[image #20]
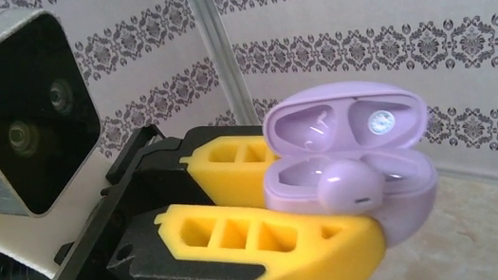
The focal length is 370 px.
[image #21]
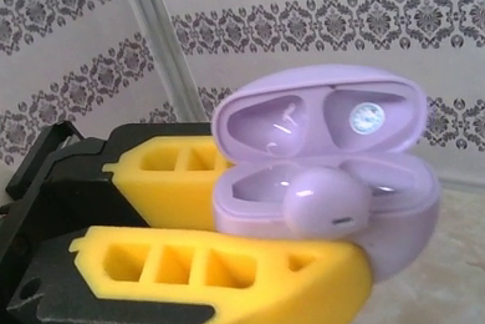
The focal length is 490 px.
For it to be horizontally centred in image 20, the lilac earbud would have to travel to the left.
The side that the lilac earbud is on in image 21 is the right.
